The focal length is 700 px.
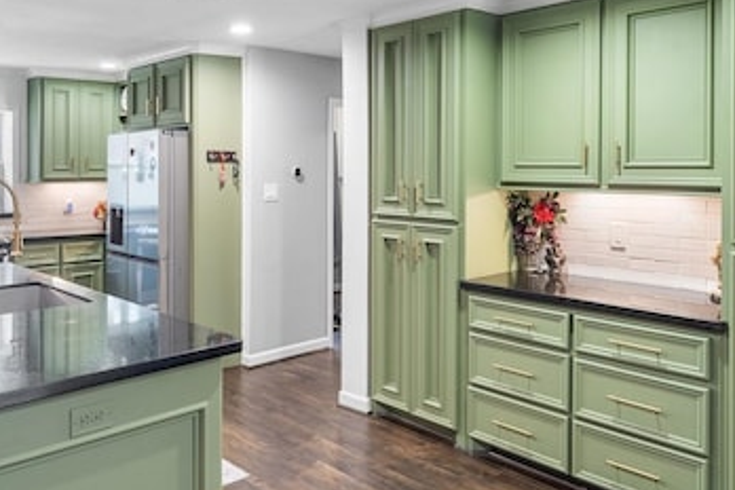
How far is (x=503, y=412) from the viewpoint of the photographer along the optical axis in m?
3.60

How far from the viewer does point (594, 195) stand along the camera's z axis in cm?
379

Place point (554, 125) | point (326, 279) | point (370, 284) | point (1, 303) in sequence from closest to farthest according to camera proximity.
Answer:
1. point (1, 303)
2. point (554, 125)
3. point (370, 284)
4. point (326, 279)

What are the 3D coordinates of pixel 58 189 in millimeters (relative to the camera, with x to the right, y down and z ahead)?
(-2904, -528, 6438)

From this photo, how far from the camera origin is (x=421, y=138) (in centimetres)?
386

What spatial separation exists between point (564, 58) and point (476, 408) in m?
1.82

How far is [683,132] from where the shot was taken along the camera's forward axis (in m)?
3.06

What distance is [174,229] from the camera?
194 inches

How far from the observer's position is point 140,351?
2.09m

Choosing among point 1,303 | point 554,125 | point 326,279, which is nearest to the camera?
point 1,303

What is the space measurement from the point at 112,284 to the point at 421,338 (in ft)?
9.69

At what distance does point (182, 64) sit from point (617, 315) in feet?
11.2

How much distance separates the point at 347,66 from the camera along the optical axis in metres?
4.19

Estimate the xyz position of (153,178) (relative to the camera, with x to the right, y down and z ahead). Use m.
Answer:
(-1.56, -0.49, 5.01)

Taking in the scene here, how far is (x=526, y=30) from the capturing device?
359 centimetres

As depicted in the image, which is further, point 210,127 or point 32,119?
point 32,119

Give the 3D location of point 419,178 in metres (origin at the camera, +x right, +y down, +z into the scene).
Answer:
(0.28, -0.38, 3.89)

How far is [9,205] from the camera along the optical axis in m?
6.13

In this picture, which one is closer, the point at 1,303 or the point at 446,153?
the point at 1,303

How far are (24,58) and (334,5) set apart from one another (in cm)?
316

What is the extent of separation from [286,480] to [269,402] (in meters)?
1.10

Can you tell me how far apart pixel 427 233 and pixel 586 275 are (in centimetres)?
86

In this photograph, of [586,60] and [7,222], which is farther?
[7,222]
